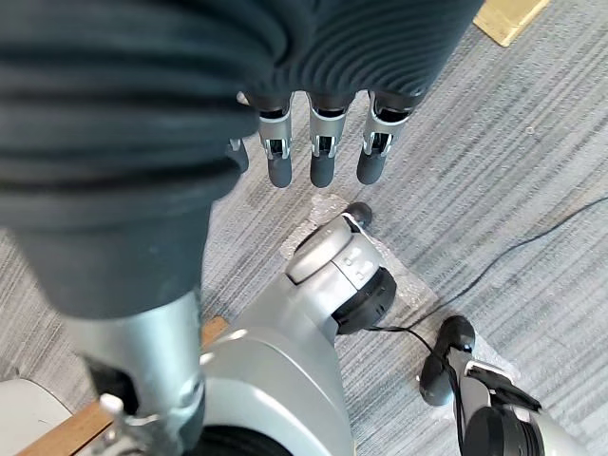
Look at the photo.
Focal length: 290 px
Could you estimate how far point (476, 104) is from the camera, in millimetres?

545 millimetres.

Is point (476, 356) less than 1000 millimetres from the camera? Return a boolean.

True

What is the distance between the camera and point (54, 343), in millimetres?

804 millimetres.

